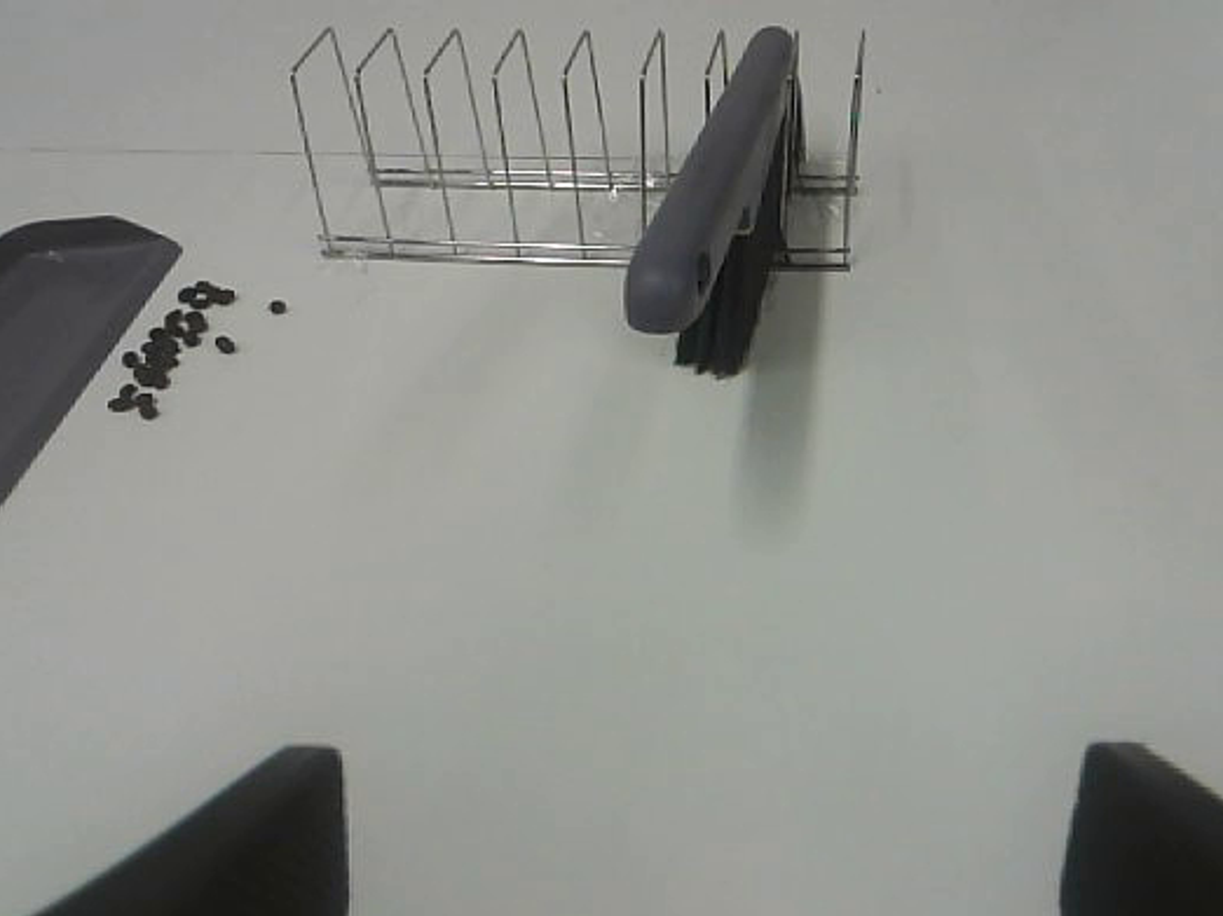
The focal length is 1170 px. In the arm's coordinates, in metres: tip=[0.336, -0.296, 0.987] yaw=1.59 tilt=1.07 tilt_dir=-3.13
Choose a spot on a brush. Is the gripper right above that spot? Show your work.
Brush: pixel (718, 197)
Spot straight below the gripper: below the picture
Gap right in the picture ≈ 0.013 m
Gap up in the picture ≈ 0.334 m
Picture right, in the arm's axes = (cos(yaw), sin(yaw)) = (cos(1.59), sin(1.59)) = (-0.019, 1.000)
Picture up, in the arm's axes = (-sin(yaw), cos(yaw)) = (-1.000, -0.019)
Move = gap right × picture right + gap up × picture up = 0.013 × (-0.019, 1.000) + 0.334 × (-1.000, -0.019) = (-0.334, 0.007) m
Target = tip + move = (0.336, -0.296) + (-0.334, 0.007) = (0.002, -0.289) m
Distance to move = √((-0.334)² + 0.007²) = 0.334 m
Lined up (within 0.02 m)? 0.334 ≥ 0.02, so no
